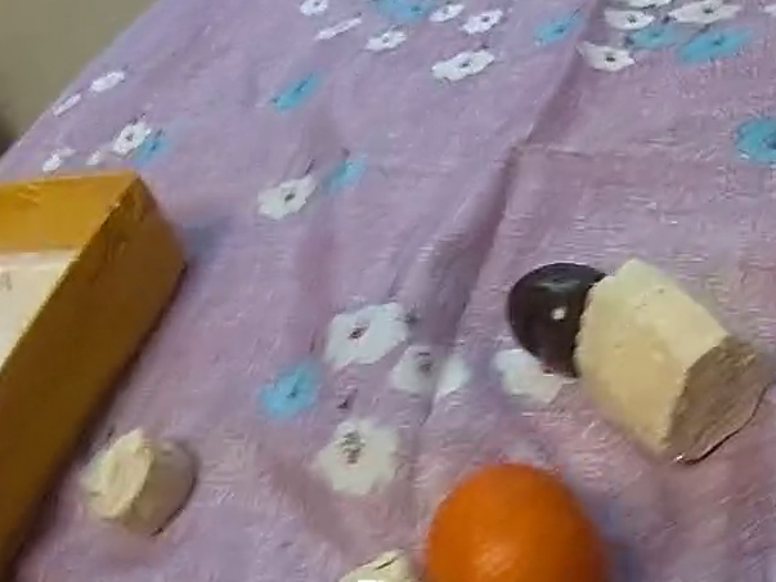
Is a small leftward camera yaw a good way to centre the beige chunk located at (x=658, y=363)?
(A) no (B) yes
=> A
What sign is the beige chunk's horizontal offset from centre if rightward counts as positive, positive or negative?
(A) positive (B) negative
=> A
